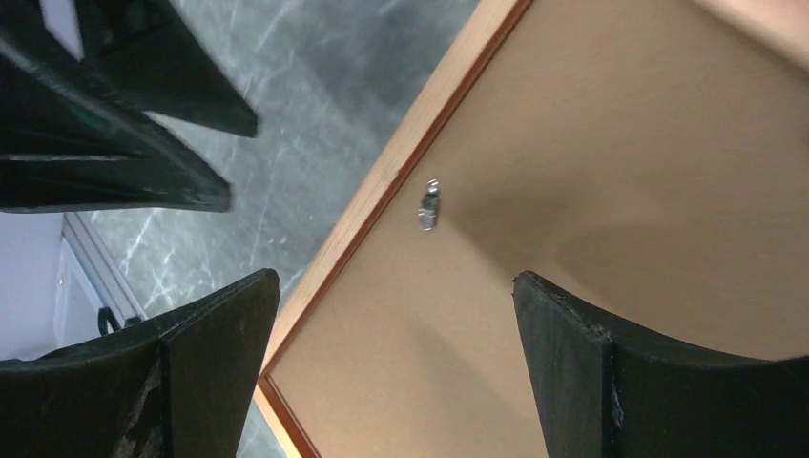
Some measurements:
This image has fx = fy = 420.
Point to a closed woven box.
not in frame
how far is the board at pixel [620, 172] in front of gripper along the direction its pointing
3.5 centimetres
